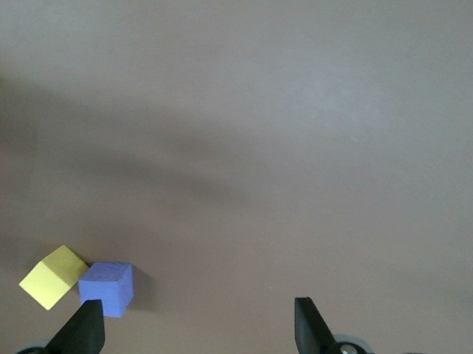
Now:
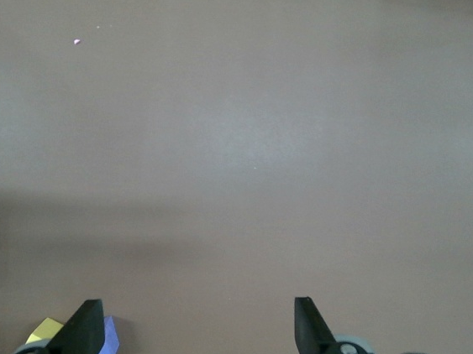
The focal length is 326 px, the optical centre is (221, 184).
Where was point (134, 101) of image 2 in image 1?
[218, 6]
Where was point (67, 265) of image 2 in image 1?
[94, 194]
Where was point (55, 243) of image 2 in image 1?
[86, 165]
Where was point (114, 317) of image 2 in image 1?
[133, 266]
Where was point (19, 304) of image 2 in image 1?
[37, 221]
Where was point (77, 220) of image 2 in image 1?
[115, 145]
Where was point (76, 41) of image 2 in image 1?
out of view
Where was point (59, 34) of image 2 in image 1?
out of view
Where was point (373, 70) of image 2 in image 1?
out of view
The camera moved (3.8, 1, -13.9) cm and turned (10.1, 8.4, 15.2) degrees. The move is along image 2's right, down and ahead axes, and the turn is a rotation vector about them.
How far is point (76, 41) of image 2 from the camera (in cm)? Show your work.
In image 1: out of view, so can't triangulate
Depth by eye ≈ 57.6 cm
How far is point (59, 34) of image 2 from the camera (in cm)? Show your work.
In image 1: out of view, so can't triangulate
Depth by eye ≈ 57.3 cm
